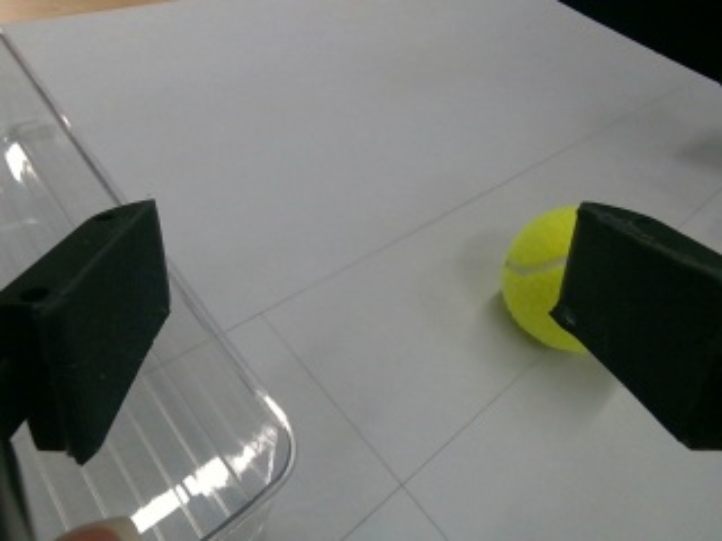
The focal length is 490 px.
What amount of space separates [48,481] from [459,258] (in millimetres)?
208

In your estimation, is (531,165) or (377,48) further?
(377,48)

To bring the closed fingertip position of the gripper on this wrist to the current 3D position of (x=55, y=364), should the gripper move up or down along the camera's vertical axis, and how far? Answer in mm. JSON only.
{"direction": "down", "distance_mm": 17}

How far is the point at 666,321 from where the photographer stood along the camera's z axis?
0.079m

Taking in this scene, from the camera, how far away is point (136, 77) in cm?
31.7

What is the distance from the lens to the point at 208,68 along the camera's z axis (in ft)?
1.120

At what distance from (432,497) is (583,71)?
0.445 metres

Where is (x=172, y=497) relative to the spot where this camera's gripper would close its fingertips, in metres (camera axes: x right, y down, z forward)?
(-0.063, 0.081, 0.054)

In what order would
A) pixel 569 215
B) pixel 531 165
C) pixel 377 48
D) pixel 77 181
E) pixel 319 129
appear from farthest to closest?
pixel 377 48 > pixel 531 165 > pixel 319 129 > pixel 77 181 > pixel 569 215

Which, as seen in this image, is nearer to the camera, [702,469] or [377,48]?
[702,469]

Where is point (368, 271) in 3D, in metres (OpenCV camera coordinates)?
(0.004, 0.001, 0.247)

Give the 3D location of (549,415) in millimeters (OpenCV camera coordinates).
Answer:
(82, 64, 217)

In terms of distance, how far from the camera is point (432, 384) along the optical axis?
214mm

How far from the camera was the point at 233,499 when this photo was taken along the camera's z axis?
166 millimetres

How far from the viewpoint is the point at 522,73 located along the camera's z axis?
443mm

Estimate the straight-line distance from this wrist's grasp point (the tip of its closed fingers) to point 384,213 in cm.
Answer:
17.4

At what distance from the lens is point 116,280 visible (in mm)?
78

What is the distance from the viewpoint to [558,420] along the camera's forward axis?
21.7cm

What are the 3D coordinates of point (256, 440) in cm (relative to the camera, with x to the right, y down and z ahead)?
(-3.9, 6.3, 18.0)

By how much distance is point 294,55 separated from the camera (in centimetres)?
37.9

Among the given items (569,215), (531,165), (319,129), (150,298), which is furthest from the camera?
(531,165)

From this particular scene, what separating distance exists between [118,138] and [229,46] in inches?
5.51

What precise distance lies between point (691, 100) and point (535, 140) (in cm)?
23.2

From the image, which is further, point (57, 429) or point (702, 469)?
point (702, 469)

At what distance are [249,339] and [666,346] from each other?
0.525 feet

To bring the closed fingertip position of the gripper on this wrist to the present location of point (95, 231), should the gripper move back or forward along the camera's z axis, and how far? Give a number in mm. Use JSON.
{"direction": "back", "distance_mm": 27}

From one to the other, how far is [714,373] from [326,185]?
23.2cm
